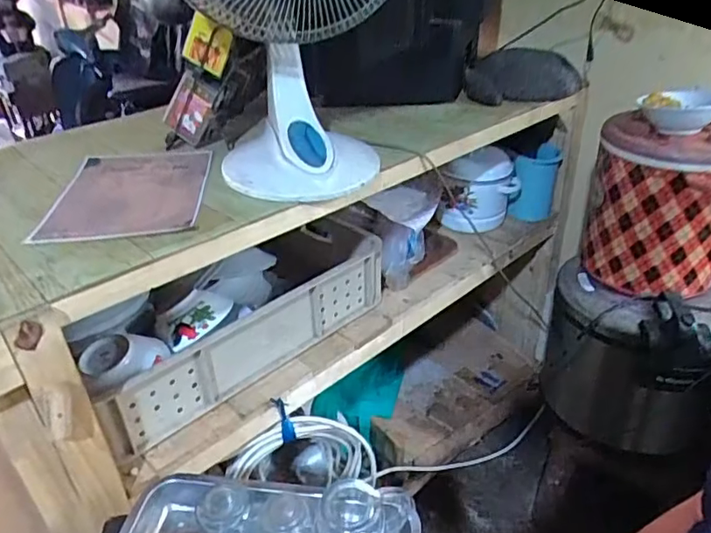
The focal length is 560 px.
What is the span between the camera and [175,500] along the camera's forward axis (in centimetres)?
71.2

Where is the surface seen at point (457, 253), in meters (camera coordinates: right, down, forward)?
(0.238, -0.029, 1.299)

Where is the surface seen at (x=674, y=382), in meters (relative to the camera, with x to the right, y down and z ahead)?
(0.602, 0.218, 1.049)

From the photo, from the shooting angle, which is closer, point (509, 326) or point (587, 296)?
point (587, 296)

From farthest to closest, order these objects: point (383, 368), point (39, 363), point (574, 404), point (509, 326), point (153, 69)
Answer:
1. point (153, 69)
2. point (509, 326)
3. point (383, 368)
4. point (574, 404)
5. point (39, 363)

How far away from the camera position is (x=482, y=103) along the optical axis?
1.183 meters

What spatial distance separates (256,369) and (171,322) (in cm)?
15.9

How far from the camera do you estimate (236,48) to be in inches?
31.95

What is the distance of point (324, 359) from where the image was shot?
99.5cm

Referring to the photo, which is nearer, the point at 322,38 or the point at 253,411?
the point at 322,38

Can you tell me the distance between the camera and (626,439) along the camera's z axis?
1.184 m

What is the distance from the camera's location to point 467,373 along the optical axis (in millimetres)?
1655

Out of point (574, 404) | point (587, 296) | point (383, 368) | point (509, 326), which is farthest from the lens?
point (509, 326)

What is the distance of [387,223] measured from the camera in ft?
4.020

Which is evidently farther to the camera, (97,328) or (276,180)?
(97,328)

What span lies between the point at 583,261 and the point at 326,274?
62.4cm

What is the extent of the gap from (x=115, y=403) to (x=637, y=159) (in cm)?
99.5

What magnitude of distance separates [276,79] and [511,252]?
2.488ft

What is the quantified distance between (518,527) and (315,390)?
821 millimetres

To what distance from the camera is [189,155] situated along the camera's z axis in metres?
0.929

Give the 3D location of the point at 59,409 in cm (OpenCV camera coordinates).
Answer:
(-33.5, 16.2, 63.9)

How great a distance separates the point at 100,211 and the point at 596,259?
98.2 cm

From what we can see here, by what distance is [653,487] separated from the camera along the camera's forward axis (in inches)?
53.85
